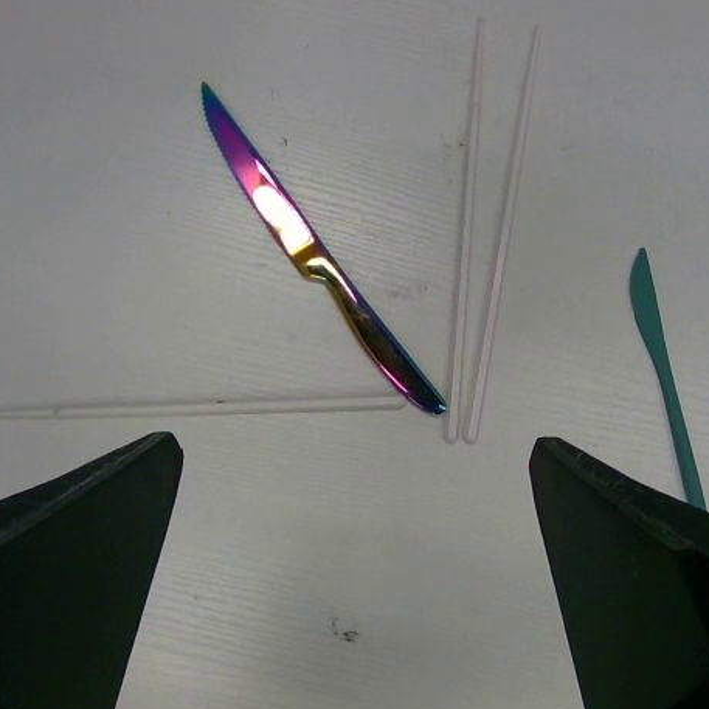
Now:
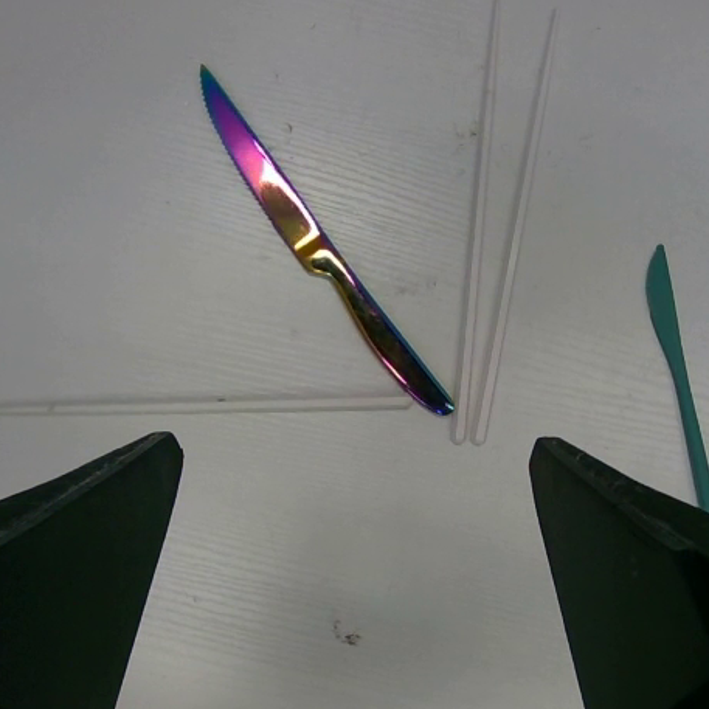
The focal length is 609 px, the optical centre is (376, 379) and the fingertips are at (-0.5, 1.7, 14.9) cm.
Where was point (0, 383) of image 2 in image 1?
[5, 388]
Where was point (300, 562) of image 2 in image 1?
[298, 560]
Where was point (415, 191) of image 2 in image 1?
[405, 200]
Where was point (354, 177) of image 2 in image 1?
[347, 187]
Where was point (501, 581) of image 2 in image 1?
[497, 577]
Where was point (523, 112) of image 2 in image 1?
[508, 124]
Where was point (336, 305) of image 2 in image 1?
[331, 310]
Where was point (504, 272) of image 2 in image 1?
[493, 276]
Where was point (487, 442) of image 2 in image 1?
[479, 441]
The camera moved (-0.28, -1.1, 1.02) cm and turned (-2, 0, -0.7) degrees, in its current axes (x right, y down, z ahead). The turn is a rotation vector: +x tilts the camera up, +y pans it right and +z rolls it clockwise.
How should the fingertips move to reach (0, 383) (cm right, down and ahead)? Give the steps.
Same point in image 1: (5, 388)
Lens distortion: small
Corrected for the turn = (5, 388) rotated by (2, 0, 0.7) degrees = (5, 362)
Shift in y = 362 - 383 = -21 px
Pixels from centre = 362 - 379 = -17 px
Depth = (focal length * move down - pixels from centre * move ahead) / shift = (609 * (-1.1) - (-17) * 1.02) / (-21) = (-669.9 - (-17.34)) / (-21) = -652.56 / (-21) = 31.1 cm
Right of the camera ≈ -19.5 cm
Down from the camera ≈ 0.2 cm
Offset = (right, down, depth) - fingertips = (-19.5, 0.2, 31.1) - (-0.5, 1.7, 14.9) = (-19.0, -1.5, 16.2) cm
Between the fingers? no
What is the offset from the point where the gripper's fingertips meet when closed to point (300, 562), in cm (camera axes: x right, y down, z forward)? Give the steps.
Same point in image 1: (298, 560)
Lens distortion: small
Corrected for the turn = (298, 560) rotated by (2, 0, 0.7) degrees = (297, 536)
Shift in y = 536 - 562 = -26 px
Pixels from centre = 536 - 379 = 157 px
Depth = (focal length * move down - pixels from centre * move ahead) / shift = (609 * (-1.1) - 157 * 1.02) / (-26) = (-669.9 - 160.14) / (-26) = -830.04 / (-26) = 31.9 cm
Right of the camera = (x - centre x) * depth / focal length = (300 - 376) * 31.9 / 609 = -4.0 cm
Down from the camera = (y - centre y) * depth / focal length = (562 - 379) * 31.9 / 609 = 9.6 cm
Offset = (right, down, depth) - fingertips = (-4.0, 9.6, 31.9) - (-0.5, 1.7, 14.9) = (-3.5, 7.9, 17.0) cm
Between the fingers? no
